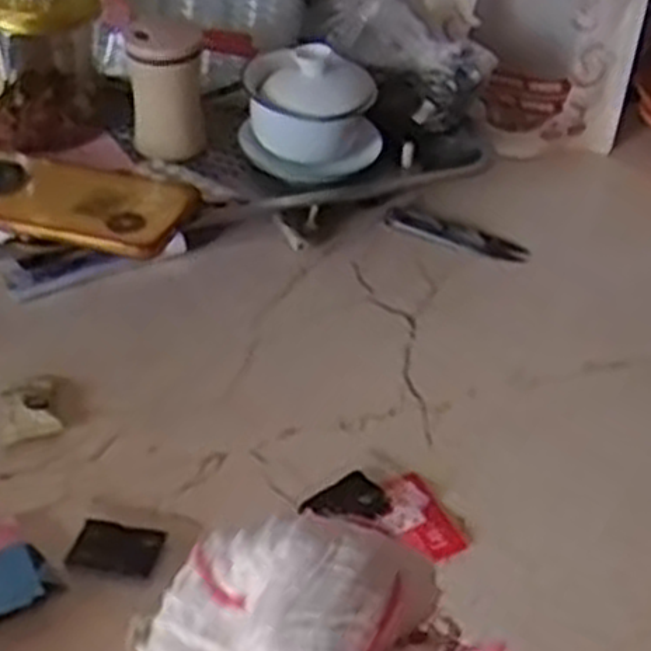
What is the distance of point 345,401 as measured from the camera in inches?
25.51

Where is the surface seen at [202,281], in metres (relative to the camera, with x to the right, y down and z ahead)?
(-0.081, -0.029, 0.730)

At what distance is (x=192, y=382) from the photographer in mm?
653

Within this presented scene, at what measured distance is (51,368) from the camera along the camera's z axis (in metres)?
0.652

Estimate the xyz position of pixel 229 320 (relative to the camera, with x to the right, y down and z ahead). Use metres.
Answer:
(-0.061, -0.003, 0.703)

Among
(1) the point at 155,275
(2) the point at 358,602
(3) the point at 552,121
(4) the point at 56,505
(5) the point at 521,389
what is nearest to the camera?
(2) the point at 358,602

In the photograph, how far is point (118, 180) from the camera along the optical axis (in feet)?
2.261

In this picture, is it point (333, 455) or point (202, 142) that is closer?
point (333, 455)

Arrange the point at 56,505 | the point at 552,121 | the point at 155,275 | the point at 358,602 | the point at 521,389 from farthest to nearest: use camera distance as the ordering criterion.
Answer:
the point at 552,121 → the point at 155,275 → the point at 521,389 → the point at 56,505 → the point at 358,602

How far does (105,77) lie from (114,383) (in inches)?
10.12

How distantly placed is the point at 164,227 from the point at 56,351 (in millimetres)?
98

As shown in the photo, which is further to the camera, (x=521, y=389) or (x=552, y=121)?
(x=552, y=121)

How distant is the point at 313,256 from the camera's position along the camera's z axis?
759mm

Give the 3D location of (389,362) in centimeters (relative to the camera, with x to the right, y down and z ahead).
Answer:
(4.0, 2.3, 67.7)

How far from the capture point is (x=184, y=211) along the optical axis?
670mm

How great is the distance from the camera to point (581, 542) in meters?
0.556

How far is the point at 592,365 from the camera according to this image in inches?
26.35

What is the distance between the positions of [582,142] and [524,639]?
18.81 inches

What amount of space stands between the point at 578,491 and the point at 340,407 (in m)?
0.148

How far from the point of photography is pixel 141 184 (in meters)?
0.687

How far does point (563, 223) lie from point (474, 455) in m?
0.261

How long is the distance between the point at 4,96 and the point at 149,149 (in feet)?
0.333

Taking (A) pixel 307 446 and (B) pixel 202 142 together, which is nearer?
(A) pixel 307 446
